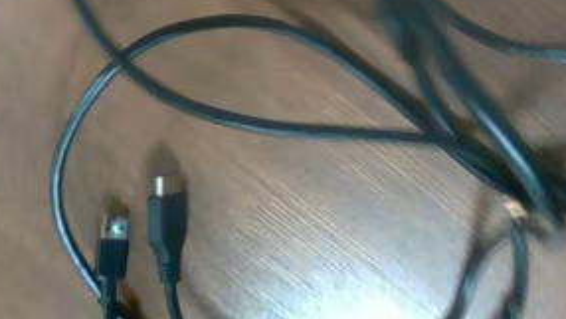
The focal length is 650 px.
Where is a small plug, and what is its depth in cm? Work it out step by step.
Pixel: (167, 201)
Opposite edges: (168, 175), (168, 284)
Apparent size = 284 − 175 = 109 px
Actual size ≈ 5.4 cm
Depth = focal length × actual size / apparent size = 650 × 5.4 / 109 = 32.2 cm
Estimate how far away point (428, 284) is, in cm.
31.0
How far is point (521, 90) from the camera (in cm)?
27.9
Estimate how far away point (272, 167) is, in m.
0.30
